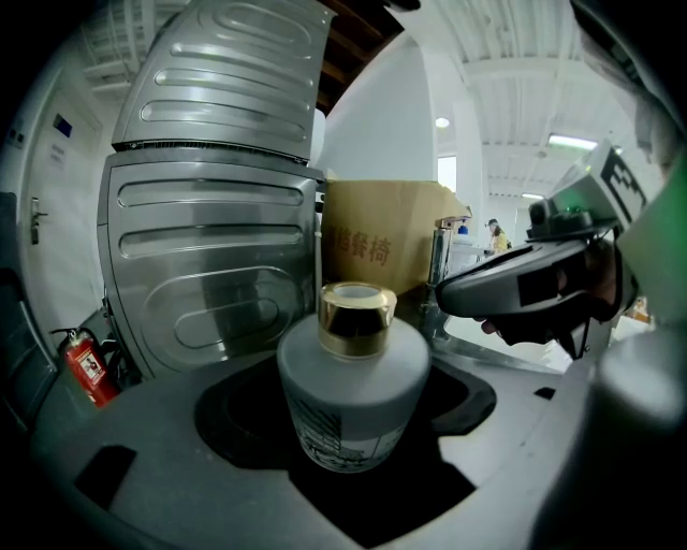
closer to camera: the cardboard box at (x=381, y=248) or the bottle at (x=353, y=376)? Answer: bottle
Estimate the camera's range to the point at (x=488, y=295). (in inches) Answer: 3.2
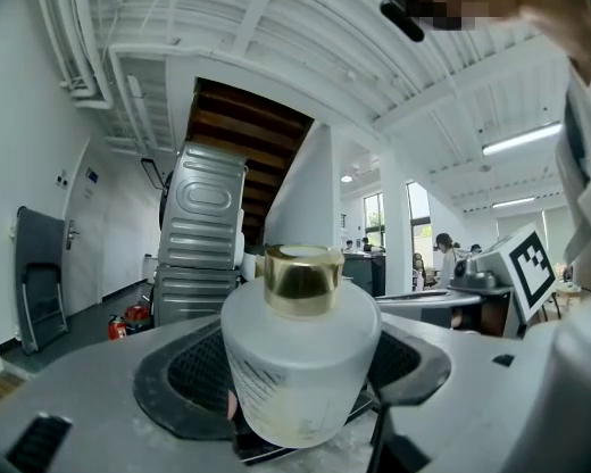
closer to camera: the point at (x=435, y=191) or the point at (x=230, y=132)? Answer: point at (x=230, y=132)
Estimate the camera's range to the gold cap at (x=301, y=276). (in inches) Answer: 2.5
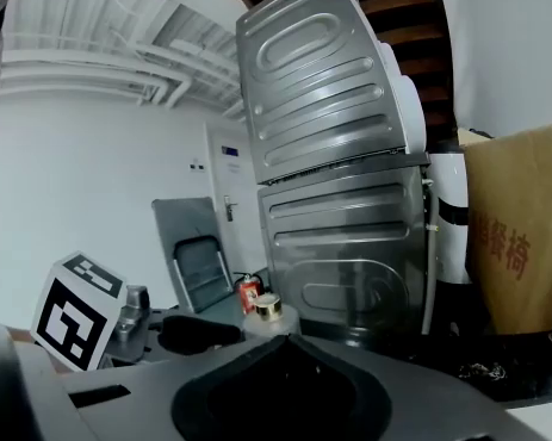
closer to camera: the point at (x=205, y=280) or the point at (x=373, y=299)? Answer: point at (x=373, y=299)
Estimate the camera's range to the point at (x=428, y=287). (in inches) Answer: 13.6
